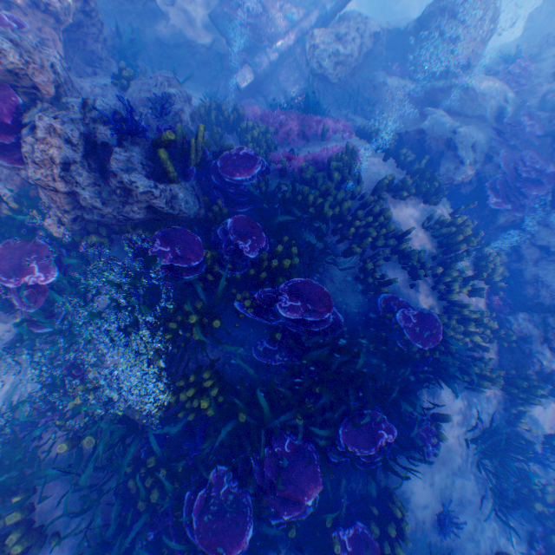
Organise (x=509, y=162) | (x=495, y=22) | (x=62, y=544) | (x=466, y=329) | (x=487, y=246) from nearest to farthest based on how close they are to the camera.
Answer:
(x=62, y=544), (x=466, y=329), (x=487, y=246), (x=509, y=162), (x=495, y=22)

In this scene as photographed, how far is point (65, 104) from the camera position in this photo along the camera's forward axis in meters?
4.16

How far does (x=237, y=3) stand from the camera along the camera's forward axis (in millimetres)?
10047

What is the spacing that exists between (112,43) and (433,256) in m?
11.1

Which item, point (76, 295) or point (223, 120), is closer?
point (76, 295)

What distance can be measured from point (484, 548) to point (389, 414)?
13.3 ft

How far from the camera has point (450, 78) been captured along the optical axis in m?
10.6

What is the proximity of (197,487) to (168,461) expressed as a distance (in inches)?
27.7

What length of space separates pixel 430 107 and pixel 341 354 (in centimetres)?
1107

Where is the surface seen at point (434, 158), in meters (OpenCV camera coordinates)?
(5.10, -3.87, 9.00)

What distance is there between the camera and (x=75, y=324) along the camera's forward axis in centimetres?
504

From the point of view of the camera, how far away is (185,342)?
493 cm

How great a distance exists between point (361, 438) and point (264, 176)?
5543 millimetres

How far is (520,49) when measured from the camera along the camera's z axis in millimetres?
11039

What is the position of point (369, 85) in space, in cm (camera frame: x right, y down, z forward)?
(382, -794, 1147)

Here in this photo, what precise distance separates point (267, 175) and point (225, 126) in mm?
3195

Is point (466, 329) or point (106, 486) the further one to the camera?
point (466, 329)

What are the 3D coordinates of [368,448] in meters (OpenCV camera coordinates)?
(1.55, 2.90, 4.70)

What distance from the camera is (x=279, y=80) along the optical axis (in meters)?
11.7

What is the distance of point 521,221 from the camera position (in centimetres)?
872

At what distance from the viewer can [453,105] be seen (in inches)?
393

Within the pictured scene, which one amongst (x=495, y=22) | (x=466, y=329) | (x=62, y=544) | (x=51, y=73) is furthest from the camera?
(x=495, y=22)

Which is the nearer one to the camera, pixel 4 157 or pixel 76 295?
pixel 4 157
